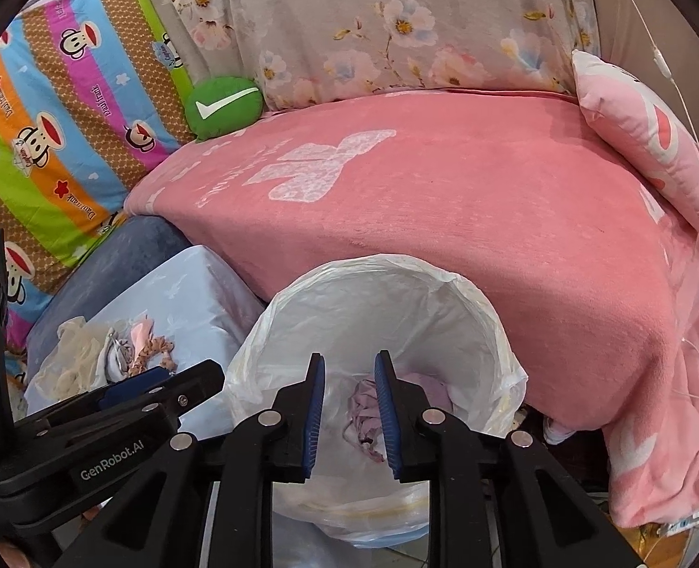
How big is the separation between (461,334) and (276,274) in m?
0.317

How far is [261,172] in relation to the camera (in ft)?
1.736

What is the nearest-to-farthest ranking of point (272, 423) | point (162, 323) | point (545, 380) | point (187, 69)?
1. point (272, 423)
2. point (545, 380)
3. point (162, 323)
4. point (187, 69)

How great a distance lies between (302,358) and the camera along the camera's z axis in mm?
341

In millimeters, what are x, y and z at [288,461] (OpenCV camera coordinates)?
(-16, 47, 66)

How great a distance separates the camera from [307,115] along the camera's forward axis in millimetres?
798

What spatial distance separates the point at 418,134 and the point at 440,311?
35.2cm

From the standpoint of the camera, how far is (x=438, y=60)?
24.67 inches

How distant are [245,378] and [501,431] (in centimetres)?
22.0

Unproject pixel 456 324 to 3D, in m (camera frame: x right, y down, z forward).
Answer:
(0.112, 0.042, 0.291)

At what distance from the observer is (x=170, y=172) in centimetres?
84.7

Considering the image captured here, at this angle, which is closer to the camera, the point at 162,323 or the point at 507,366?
the point at 507,366

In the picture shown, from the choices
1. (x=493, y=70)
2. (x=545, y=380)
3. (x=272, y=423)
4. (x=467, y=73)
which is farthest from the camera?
(x=467, y=73)

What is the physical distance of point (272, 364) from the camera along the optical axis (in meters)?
0.294

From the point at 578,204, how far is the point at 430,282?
215 mm

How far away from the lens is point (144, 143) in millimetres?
859

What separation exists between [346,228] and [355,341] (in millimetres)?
150

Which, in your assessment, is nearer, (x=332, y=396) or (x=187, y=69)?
(x=332, y=396)

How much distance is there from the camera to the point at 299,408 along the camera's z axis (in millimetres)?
86

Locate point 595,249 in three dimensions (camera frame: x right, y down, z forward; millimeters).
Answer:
(249, -38, 216)

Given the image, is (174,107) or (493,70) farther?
(174,107)

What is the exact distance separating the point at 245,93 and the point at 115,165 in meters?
0.618

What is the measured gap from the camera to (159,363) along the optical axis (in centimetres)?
30.9
